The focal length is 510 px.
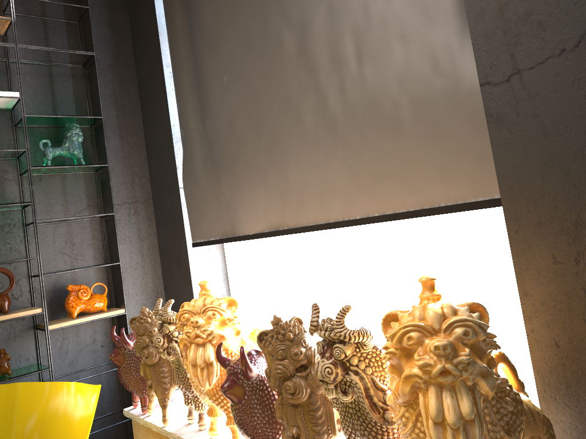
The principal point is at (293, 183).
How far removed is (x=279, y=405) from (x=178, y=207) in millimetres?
2046

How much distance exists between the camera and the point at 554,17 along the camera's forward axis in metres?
1.30

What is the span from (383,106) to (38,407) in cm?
179

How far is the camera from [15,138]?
3.37 m

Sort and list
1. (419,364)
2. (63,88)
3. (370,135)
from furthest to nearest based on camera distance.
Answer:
(63,88) > (370,135) > (419,364)

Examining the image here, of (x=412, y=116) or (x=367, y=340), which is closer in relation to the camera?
(x=367, y=340)

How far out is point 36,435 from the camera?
1.94 m

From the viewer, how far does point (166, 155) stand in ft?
11.5

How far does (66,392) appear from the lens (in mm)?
2049

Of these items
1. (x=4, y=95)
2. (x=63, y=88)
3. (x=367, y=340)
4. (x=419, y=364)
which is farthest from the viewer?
(x=63, y=88)

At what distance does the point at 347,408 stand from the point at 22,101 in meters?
2.81

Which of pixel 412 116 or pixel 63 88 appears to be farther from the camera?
pixel 63 88

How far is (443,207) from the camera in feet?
6.05

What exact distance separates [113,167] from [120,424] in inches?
70.3

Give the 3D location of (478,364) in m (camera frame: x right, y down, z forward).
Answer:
(0.39, 0.39, 1.07)

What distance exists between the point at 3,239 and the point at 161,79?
1.45 m

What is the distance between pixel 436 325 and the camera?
1107 mm

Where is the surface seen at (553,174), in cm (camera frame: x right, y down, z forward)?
(69, -2, 133)

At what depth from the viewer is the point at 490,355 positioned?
3.81 feet

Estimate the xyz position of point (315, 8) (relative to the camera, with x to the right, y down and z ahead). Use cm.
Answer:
(10, -79, 230)

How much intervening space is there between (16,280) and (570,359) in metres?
3.15

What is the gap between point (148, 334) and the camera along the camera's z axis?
7.74 feet

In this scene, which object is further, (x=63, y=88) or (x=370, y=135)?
(x=63, y=88)
